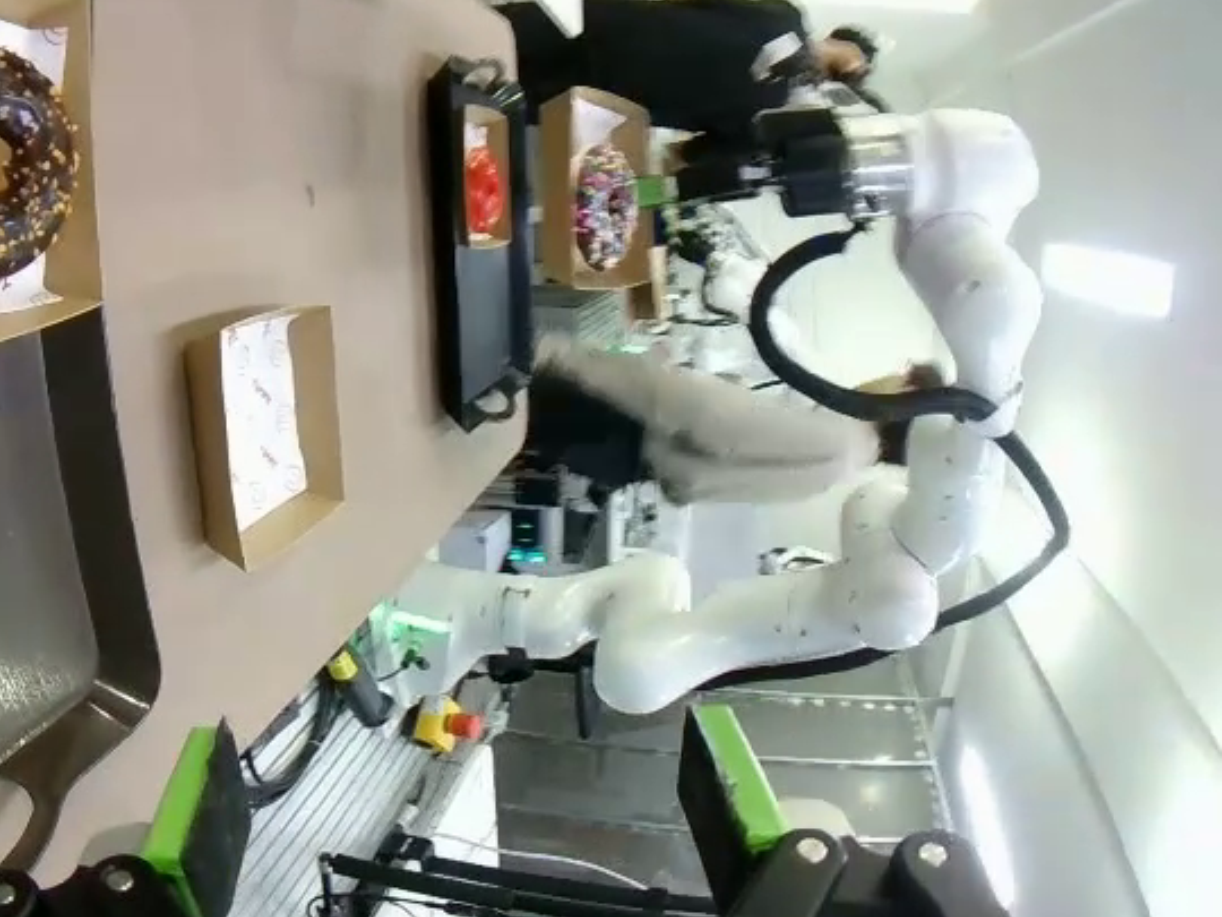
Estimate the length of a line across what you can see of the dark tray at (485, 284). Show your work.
Physical size ≈ 40.4 cm
Edges: (473, 63), (489, 418)
Size in the image = √((489 − 473)² + (418 − 63)²) = 355 px
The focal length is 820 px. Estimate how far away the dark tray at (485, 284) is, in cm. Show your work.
Depth = focal length × physical size ÷ size in the image = 820 × 40.4 ÷ 355 = 93.3 cm
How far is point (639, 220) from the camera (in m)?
0.591
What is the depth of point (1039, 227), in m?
2.973
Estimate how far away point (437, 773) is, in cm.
127.5
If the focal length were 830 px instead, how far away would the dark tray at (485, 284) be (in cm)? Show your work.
Depth = focal length × physical size ÷ size in the image = 830 × 40.4 ÷ 355 = 94.5 cm
